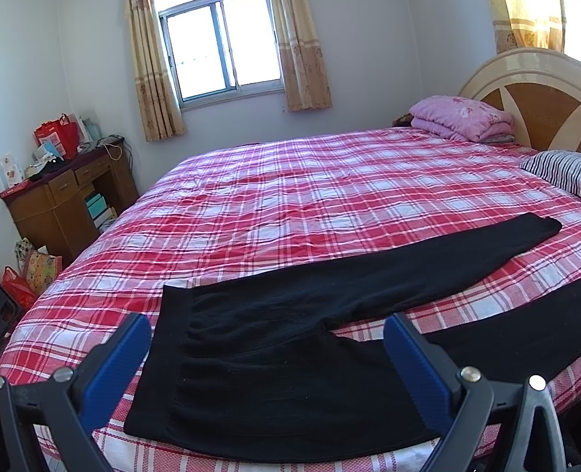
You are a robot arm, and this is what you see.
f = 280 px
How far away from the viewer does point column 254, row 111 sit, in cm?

224.9 cm

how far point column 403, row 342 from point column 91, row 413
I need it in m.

0.113 m

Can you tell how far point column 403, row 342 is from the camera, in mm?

97 mm

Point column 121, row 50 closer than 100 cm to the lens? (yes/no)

no

